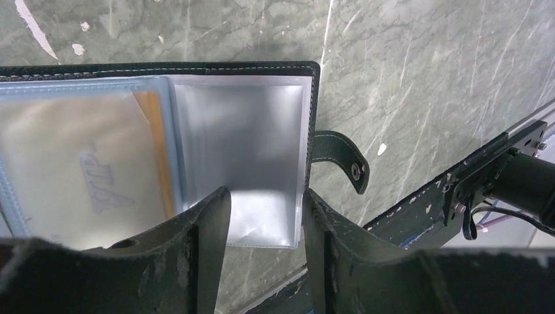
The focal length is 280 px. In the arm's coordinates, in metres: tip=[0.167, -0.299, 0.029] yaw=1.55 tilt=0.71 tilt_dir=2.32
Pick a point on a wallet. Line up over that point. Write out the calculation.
Wallet: pixel (129, 135)
Where the gripper would land: (265, 191)
Gap right in the picture ~ -0.057 m
Gap up in the picture ~ 0.038 m
Picture right, in the arm's axes = (cos(yaw), sin(yaw)) = (cos(1.55), sin(1.55)) = (0.021, 1.000)
Picture up, in the arm's axes = (-sin(yaw), cos(yaw)) = (-1.000, 0.021)
Move = gap right * picture right + gap up * picture up = -0.057 * (0.021, 1.000) + 0.038 * (-1.000, 0.021) = (-0.039, -0.056) m
Target = tip + move = (0.167, -0.299) + (-0.039, -0.056) = (0.128, -0.355) m
Distance to move = sqrt((-0.039)**2 + (-0.056)**2) = 0.068 m
Lined up to begin with (within 0.02 m)? 0.068 >= 0.02, so no
